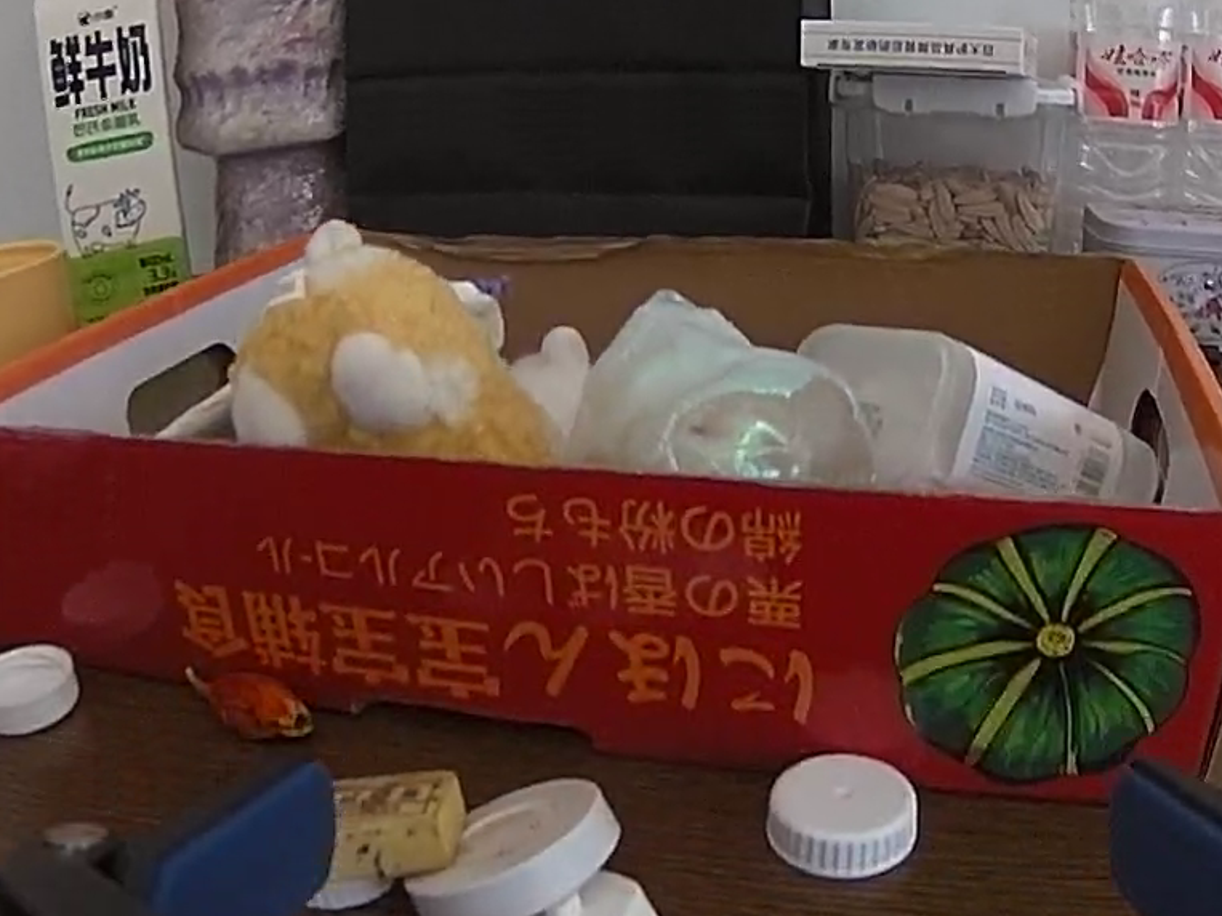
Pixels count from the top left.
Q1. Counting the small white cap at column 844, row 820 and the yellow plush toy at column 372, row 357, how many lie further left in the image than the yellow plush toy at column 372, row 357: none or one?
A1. none

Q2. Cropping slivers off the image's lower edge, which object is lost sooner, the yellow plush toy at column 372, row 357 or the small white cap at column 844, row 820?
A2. the small white cap

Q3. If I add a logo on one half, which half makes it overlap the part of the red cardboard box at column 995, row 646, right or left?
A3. right

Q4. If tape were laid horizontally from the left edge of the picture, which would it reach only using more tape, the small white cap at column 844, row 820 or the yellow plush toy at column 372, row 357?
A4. the small white cap

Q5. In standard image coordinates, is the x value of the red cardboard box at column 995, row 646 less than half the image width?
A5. no

